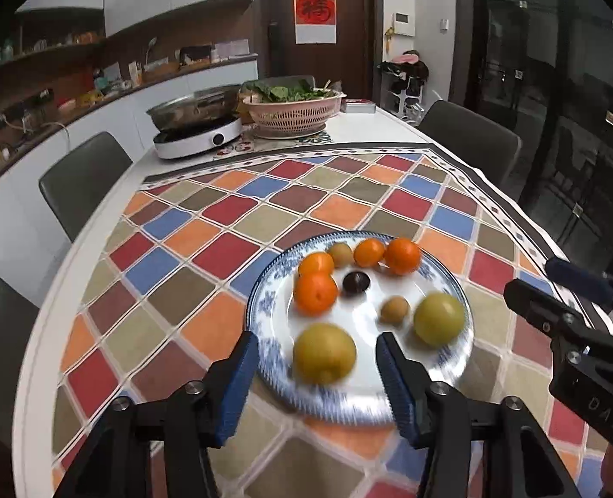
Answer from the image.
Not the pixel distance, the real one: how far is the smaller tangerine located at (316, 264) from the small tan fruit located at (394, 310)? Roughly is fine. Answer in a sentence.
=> A string stretched from the smaller tangerine located at (316, 264) to the small tan fruit located at (394, 310) would measure 3 in.
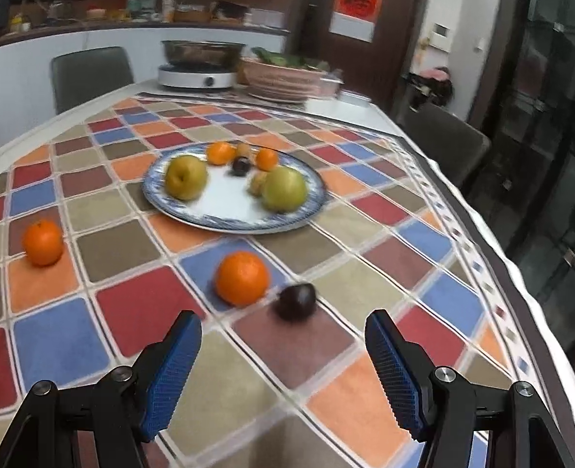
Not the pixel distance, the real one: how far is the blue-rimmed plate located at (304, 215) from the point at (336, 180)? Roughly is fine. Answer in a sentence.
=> A string stretched from the blue-rimmed plate located at (304, 215) to the point at (336, 180) would measure 6 in.
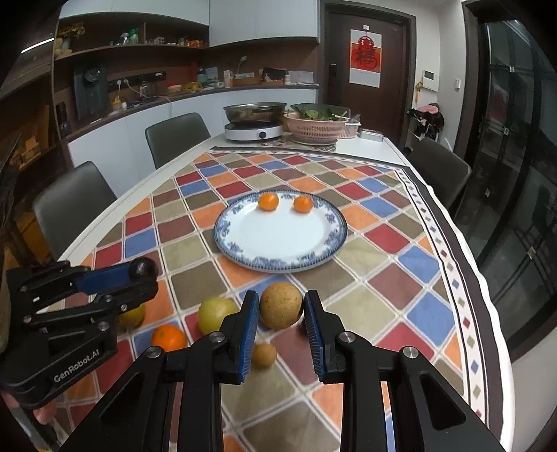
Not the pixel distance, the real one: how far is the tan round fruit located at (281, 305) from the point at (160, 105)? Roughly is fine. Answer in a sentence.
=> A string stretched from the tan round fruit located at (281, 305) to the point at (160, 105) would measure 57 in.
